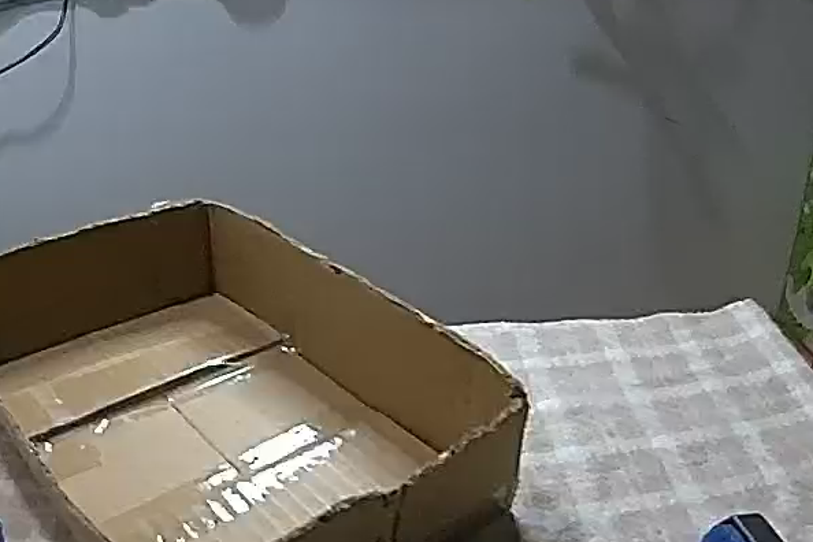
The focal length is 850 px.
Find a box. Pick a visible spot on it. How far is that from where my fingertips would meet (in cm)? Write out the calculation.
Where the fingertips would meet: at (349, 507), depth ≈ 12.9 cm
Box: at (249, 433), depth ≈ 39.7 cm
Ahead = object depth − fingertip depth = 39.7 − 12.9 = 26.8 cm
Right of the fingertips ≈ -4.5 cm
Down from the fingertips ≈ 3.9 cm
Distance = √(ahead² + right² + down²) = √(26.8² + (-4.5)² + 3.9²) = 27.5 cm
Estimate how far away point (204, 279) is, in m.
0.509
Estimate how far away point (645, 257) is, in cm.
90.6
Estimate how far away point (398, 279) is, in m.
0.896
